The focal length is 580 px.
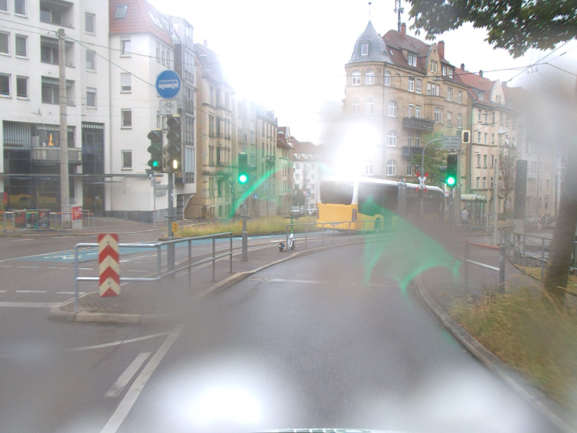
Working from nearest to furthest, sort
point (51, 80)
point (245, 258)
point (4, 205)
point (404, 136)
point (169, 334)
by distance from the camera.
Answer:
point (169, 334), point (245, 258), point (4, 205), point (51, 80), point (404, 136)

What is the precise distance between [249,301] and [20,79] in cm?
3801

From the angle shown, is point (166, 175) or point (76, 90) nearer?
point (76, 90)

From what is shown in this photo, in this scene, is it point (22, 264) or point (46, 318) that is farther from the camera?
point (22, 264)

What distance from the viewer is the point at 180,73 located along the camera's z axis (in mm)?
12248

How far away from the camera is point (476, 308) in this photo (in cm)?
800

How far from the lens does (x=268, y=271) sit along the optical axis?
48.5 feet

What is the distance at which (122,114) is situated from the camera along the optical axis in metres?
48.0

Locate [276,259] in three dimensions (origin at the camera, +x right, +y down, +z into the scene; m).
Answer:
(-0.35, 1.25, 17.66)

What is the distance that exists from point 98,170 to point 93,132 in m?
2.85

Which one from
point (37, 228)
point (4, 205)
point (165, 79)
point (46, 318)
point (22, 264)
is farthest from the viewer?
point (4, 205)

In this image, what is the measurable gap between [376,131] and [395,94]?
5606 mm

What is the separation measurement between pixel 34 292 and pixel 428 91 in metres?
71.8

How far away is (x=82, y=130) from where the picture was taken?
44875mm

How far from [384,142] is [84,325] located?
56.1m

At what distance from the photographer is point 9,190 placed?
41.8 m

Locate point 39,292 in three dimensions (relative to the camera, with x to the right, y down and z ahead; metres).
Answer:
(-4.36, 1.26, 10.27)

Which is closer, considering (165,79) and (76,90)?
(165,79)

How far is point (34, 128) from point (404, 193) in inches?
1075

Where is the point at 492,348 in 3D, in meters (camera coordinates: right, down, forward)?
(2.21, 1.36, 6.29)

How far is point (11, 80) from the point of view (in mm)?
40779

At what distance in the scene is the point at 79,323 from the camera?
24.7ft

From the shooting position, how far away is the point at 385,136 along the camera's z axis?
61548 mm
